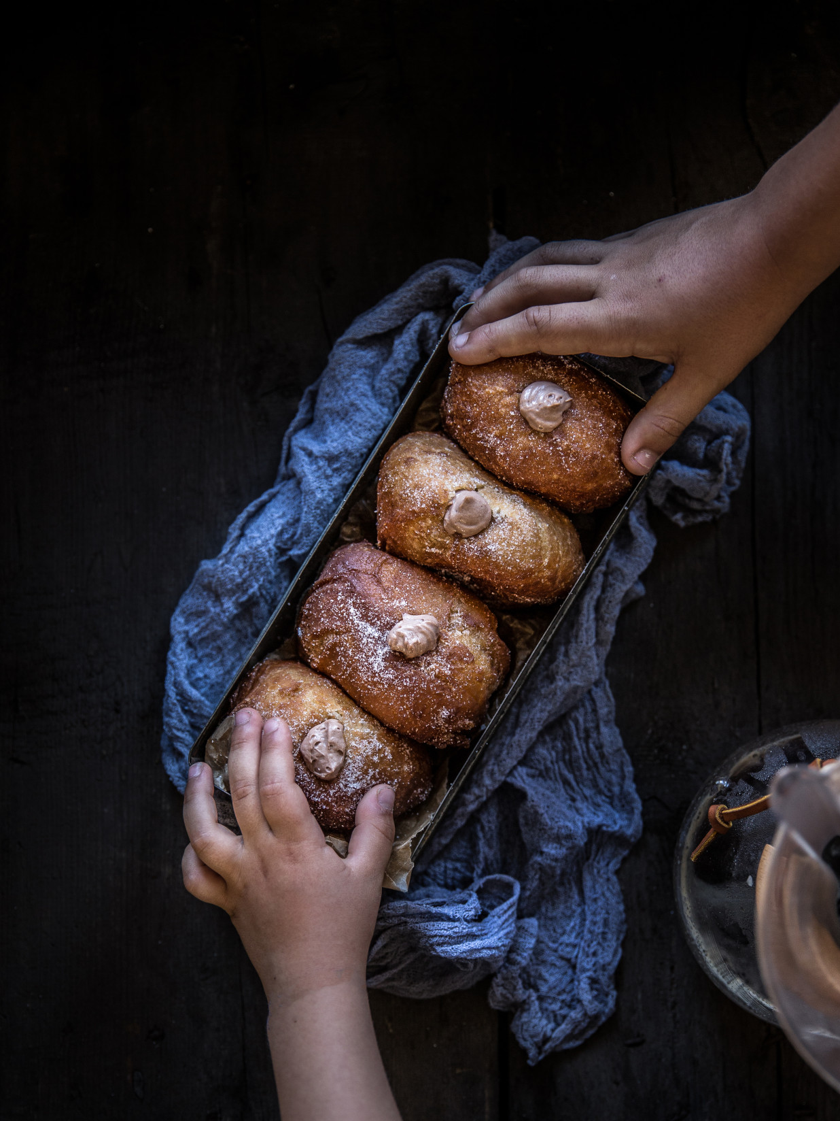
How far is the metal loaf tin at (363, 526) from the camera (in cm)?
70.5
